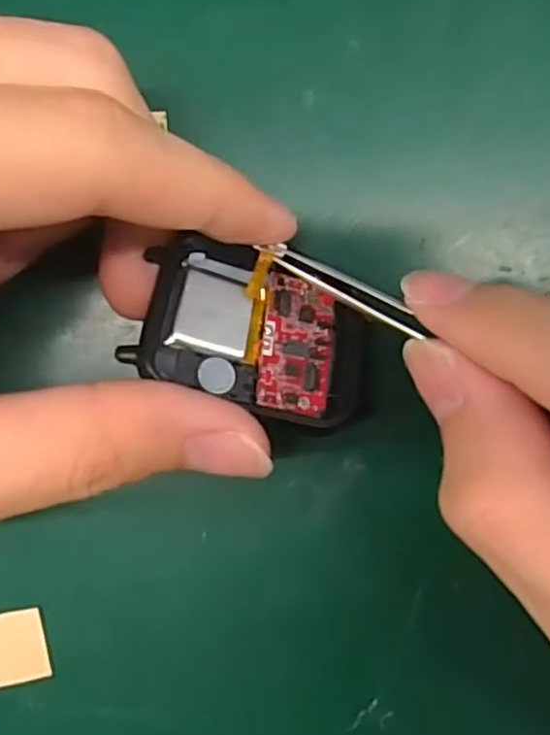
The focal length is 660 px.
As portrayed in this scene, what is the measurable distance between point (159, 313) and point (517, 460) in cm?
6.9

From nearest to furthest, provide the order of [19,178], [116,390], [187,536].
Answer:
[19,178]
[116,390]
[187,536]

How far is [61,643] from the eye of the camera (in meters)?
0.152

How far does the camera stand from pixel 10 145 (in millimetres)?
90

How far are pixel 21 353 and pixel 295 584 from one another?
7.9 centimetres

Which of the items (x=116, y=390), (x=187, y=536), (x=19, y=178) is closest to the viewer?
(x=19, y=178)

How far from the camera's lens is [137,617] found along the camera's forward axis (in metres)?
0.153

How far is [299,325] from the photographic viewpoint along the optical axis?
13.6cm

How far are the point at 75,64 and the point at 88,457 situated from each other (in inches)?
2.52

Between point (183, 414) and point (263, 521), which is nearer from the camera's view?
point (183, 414)

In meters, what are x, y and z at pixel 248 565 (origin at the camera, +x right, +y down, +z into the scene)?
(-0.006, 0.044, 0.151)

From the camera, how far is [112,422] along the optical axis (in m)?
0.111

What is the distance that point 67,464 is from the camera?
0.358 feet

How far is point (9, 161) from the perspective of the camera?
3.54 inches

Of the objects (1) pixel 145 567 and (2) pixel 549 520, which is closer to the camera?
(2) pixel 549 520

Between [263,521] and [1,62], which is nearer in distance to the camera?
[1,62]

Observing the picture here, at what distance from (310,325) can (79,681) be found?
0.095 meters

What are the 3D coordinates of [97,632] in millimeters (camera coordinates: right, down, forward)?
(-39, 59, 152)

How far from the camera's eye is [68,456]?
109mm

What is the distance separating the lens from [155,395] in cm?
11.4

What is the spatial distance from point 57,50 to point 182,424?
64mm

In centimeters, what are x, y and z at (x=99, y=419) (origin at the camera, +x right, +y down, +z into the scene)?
(-2.9, 0.8, 11.0)
